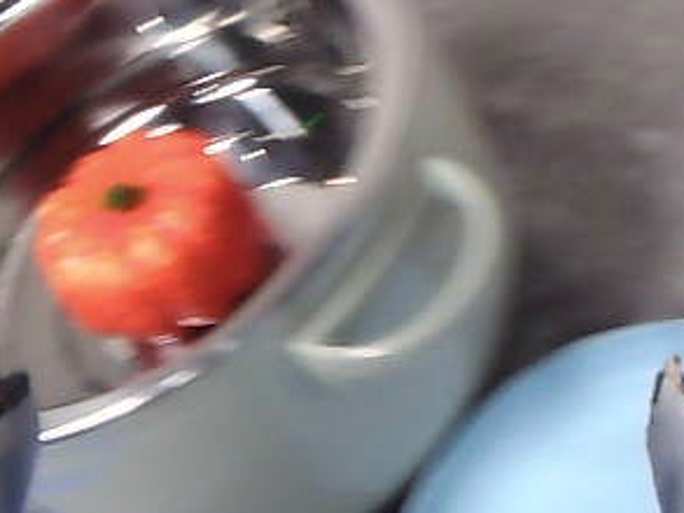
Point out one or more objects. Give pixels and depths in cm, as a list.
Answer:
- pumpkin (148, 232): 35.8 cm
- steamer (255, 437): 30.8 cm

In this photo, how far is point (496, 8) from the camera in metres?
0.502

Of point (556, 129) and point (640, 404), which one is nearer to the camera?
point (640, 404)

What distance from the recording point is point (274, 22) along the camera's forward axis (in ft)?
1.341

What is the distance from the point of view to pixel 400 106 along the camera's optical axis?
0.308 metres

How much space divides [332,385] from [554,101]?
0.678 feet

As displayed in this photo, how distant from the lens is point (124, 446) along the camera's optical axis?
0.291m

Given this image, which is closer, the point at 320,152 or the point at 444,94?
the point at 444,94

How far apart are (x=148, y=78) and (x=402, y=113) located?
0.553ft

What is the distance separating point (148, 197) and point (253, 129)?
9.7 cm

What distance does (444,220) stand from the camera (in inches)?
12.52

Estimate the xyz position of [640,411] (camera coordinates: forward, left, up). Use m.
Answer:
(0.363, -0.102, -0.053)

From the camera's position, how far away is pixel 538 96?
1.520 ft

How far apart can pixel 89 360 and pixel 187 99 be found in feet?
0.389

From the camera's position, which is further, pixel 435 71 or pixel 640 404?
pixel 640 404

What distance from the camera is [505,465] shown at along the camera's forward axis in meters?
0.367

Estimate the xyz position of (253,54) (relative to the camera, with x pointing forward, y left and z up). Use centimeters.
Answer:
(42.6, 3.6, 8.3)

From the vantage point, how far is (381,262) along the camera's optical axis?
0.301 m
